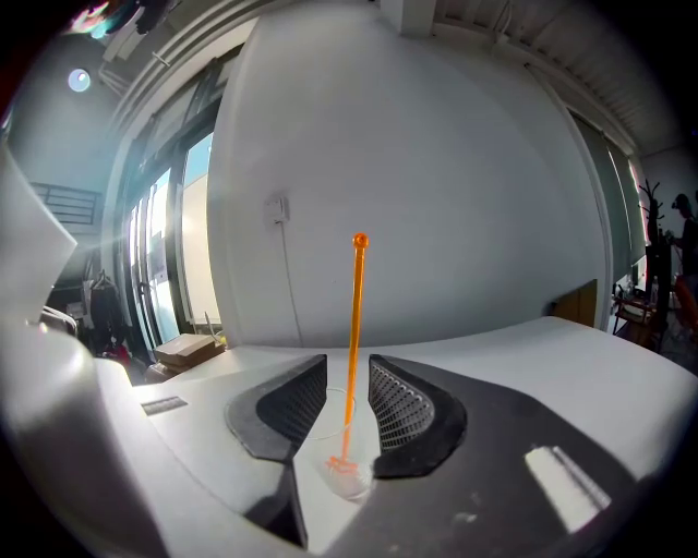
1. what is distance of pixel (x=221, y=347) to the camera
59.6 centimetres
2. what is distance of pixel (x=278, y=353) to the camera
50.8 centimetres
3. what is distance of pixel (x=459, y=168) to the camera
46.6 centimetres
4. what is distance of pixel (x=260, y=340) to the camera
63.0 centimetres
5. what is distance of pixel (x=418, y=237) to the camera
51.2 centimetres
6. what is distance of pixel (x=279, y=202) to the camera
54.2 centimetres
